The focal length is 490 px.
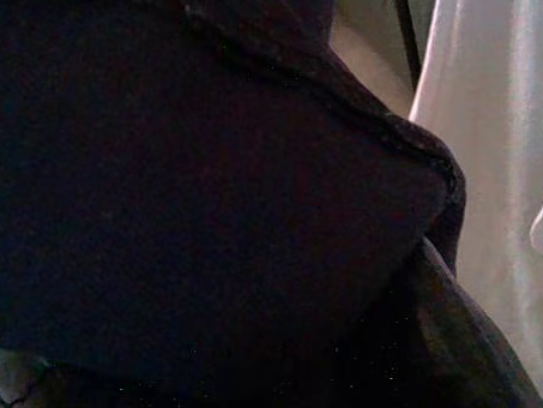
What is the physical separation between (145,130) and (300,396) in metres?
0.037

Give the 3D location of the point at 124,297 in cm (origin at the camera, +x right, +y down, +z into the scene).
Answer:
(-1.7, 1.1, 5.5)

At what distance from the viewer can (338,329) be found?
63mm

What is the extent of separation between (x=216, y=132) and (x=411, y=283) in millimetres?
31

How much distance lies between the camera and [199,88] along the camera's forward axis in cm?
5.6

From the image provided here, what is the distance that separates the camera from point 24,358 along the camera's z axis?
6.1 cm

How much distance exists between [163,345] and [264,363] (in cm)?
1.2

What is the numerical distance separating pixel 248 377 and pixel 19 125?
1.58 inches

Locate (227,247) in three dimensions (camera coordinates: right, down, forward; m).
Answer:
(-0.005, 0.005, 0.056)

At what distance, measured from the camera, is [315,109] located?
6.0 centimetres

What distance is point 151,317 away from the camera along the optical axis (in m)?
0.056

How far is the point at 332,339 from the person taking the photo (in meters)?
0.063

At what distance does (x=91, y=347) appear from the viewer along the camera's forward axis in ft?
0.187

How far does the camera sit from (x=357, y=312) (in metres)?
0.064

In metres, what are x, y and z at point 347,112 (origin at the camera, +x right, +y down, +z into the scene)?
(0.009, -0.012, 0.062)

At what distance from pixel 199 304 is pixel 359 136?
0.094 feet

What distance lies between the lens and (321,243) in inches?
2.34

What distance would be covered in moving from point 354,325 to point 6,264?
0.043m
